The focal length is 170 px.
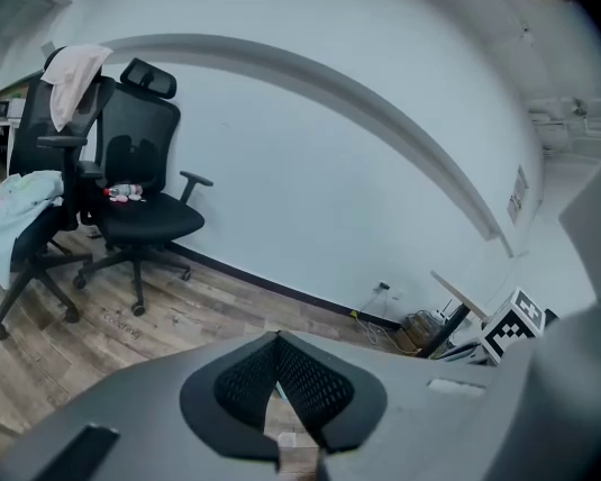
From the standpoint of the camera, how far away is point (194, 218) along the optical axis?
780mm

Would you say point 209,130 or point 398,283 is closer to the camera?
point 209,130

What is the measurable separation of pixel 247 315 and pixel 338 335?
27.27 inches

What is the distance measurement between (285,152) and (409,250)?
1.198m

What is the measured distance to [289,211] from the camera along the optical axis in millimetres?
1100

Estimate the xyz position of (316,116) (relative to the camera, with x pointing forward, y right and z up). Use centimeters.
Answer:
(91.0, 11.1, 75.1)

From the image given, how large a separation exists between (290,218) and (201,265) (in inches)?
29.48

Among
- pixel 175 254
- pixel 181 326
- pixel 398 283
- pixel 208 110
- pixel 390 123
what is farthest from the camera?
pixel 398 283

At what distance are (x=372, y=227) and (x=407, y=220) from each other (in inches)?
11.83

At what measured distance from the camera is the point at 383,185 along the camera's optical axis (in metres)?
1.100

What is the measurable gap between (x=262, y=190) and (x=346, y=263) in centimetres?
80.5

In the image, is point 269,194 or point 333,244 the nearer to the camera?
point 269,194

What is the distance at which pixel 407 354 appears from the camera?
1259 mm

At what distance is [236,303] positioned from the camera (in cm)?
98.9

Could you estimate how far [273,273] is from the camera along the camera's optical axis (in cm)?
125.0

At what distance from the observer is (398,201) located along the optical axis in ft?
3.771

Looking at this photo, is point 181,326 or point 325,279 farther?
point 325,279

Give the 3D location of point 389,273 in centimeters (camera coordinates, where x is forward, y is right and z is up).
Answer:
(135.8, 74.9, -27.3)

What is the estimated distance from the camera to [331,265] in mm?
1274

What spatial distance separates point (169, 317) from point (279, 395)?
2.138ft

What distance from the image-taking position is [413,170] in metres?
1.081

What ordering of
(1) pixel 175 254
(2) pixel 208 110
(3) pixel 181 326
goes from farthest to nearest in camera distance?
1. (1) pixel 175 254
2. (2) pixel 208 110
3. (3) pixel 181 326

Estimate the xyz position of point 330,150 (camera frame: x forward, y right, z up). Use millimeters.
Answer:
(991, 196, 559)
